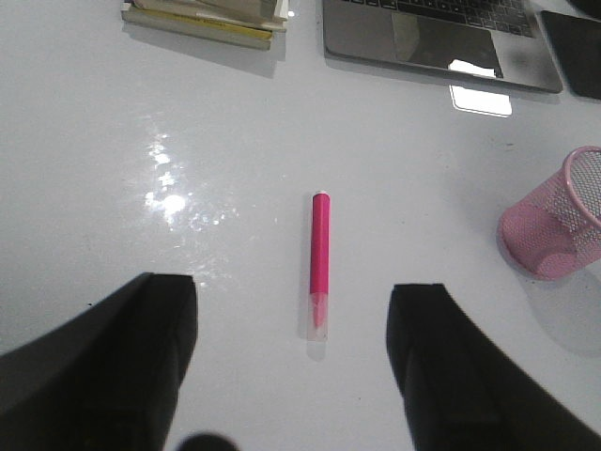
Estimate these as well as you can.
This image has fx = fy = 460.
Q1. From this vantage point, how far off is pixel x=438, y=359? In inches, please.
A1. It's about 3.4 in away.

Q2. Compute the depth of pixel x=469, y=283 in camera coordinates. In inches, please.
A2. Close to 16.4 in.

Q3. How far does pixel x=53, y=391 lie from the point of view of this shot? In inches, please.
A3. Its depth is about 2.7 in.

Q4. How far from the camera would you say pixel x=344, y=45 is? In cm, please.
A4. About 52.5 cm from the camera.

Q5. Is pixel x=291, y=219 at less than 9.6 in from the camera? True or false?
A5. false

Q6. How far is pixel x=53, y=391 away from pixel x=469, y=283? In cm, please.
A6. I'd say 39.7 cm.

